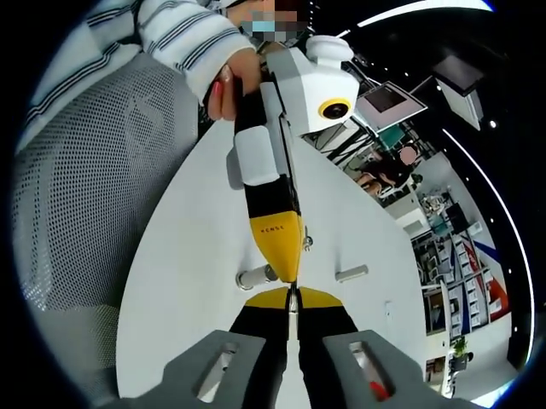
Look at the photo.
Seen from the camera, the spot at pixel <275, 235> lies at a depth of 0.099m.
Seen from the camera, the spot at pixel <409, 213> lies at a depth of 2.797m.
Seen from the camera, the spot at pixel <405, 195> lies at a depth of 3.016m.
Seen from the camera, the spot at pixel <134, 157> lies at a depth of 0.149m.
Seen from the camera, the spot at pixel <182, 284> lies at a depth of 0.166m.
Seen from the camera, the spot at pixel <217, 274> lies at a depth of 0.199m.
